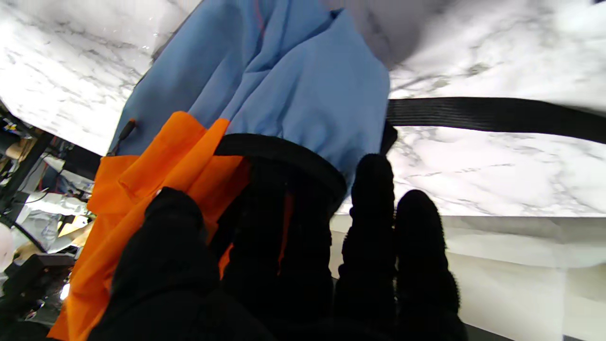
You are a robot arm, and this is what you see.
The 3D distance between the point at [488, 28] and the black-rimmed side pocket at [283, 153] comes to 150 mm.
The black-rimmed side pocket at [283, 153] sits 119 mm from the camera.
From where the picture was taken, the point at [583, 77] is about 163 mm away.
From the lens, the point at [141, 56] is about 286 mm away.
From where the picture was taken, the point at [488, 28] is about 155 mm away.
